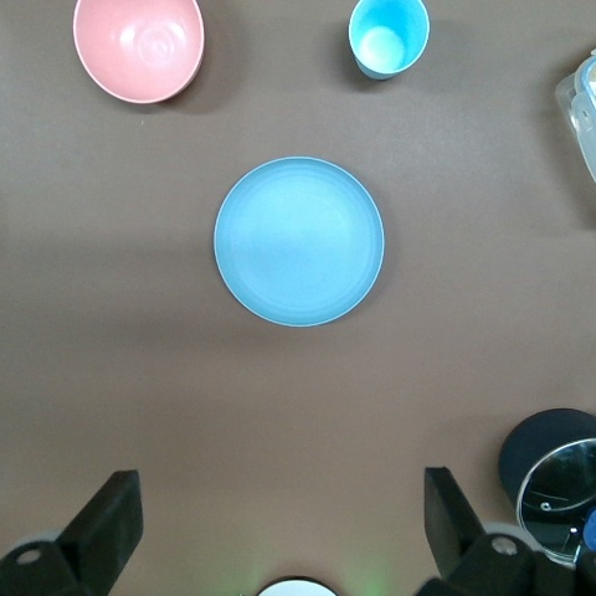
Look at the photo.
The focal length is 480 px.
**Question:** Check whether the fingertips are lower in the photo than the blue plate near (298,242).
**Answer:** Yes.

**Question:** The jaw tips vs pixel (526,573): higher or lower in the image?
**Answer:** In the image, the jaw tips appear higher than pixel (526,573).

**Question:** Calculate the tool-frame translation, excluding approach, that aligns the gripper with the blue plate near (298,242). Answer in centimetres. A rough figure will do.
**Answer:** It's 1 centimetre left and 8 centimetres up.

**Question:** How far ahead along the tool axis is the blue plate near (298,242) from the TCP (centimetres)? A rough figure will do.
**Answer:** 43 centimetres more.

